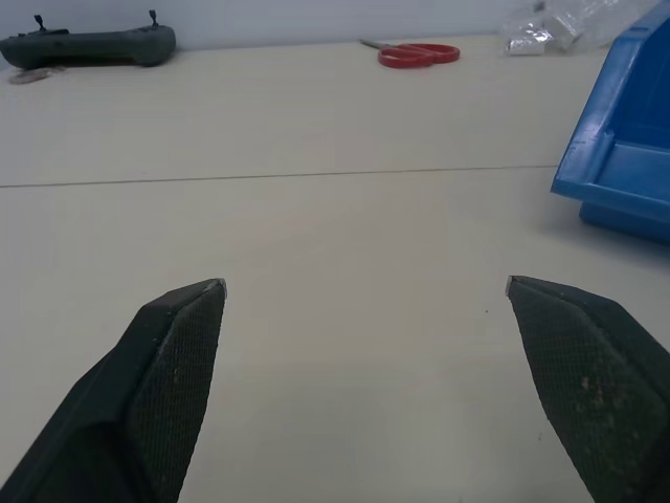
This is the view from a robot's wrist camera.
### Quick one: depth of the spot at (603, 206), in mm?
177 mm.

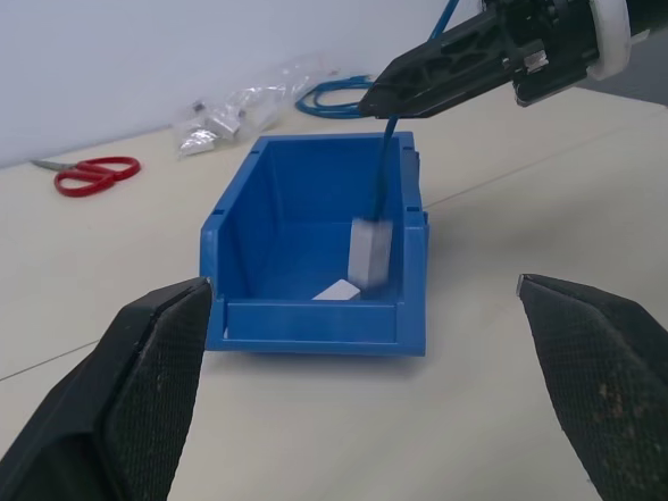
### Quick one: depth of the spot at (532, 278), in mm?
99 mm.

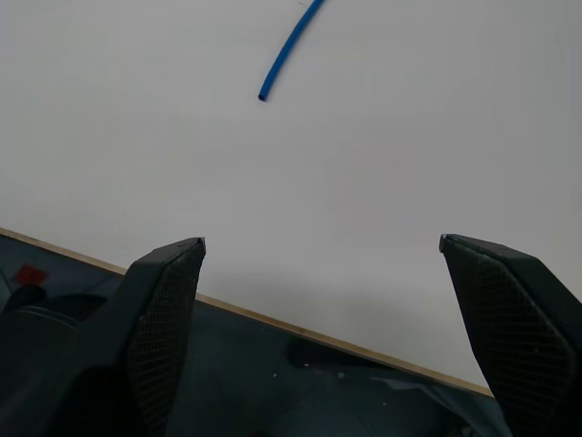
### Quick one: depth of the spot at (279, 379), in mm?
849 mm.

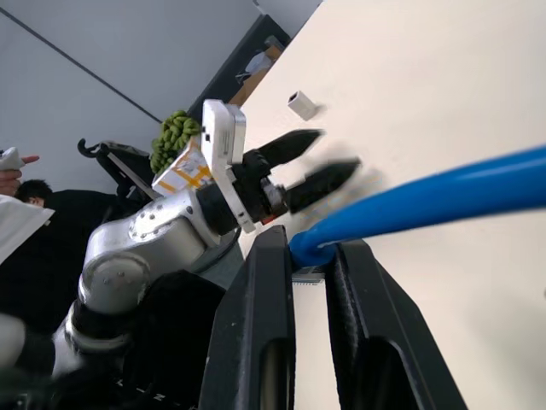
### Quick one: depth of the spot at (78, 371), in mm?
319 mm.

